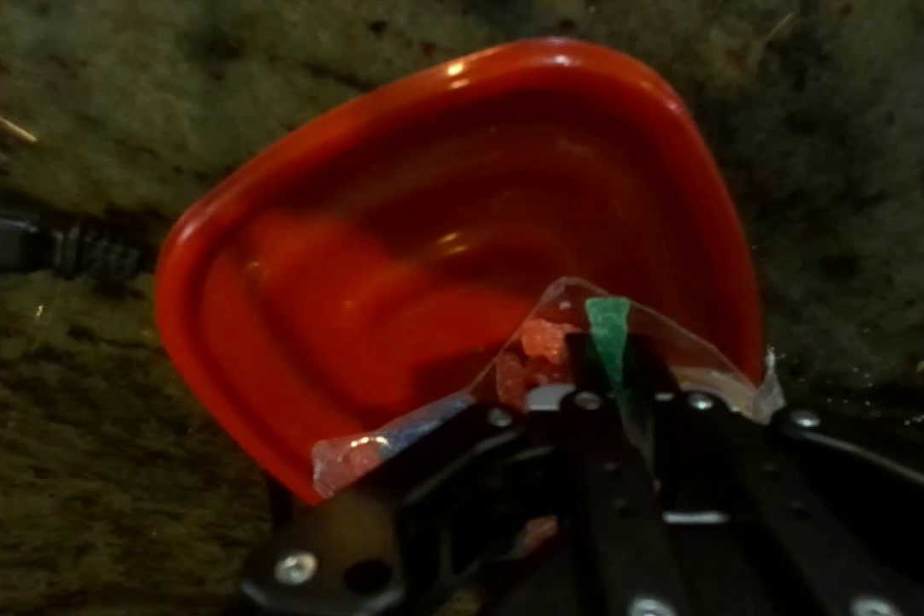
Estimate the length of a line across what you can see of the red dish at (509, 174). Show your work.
True span ~ 14.9 cm
Opposite edges: (163, 340), (725, 187)
Span in pixels = sqrt((725 - 163)**2 + (340 - 187)**2) = 582 px
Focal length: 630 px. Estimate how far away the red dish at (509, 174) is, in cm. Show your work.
Depth = focal length * true span / span in pixels = 630 * 14.9 / 582 = 16.1 cm
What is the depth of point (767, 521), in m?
0.09
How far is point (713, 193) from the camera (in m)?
0.16
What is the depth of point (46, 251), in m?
0.15
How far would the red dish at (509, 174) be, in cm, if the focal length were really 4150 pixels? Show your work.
Depth = focal length * true span / span in pixels = 4150 * 14.9 / 582 = 106.2 cm
